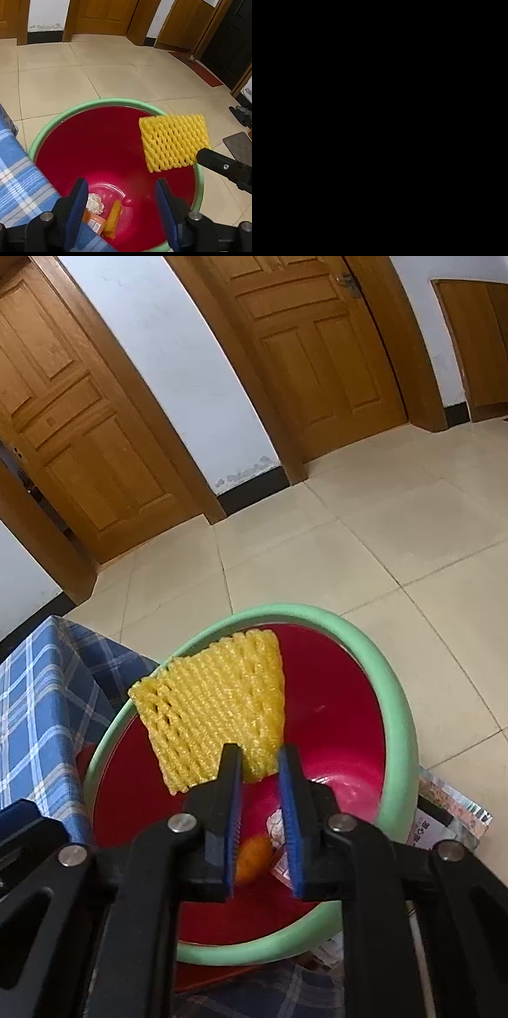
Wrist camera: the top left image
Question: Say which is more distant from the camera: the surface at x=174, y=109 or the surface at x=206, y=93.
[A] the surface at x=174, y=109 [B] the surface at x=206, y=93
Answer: B

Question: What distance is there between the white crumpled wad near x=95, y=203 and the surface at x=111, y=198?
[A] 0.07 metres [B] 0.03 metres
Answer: A

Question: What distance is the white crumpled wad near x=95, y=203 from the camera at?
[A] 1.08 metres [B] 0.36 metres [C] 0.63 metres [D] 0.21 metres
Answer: B

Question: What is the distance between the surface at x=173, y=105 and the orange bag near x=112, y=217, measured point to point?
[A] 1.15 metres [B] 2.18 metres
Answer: A

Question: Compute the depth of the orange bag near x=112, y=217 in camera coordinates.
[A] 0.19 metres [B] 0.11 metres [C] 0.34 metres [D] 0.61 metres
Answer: C

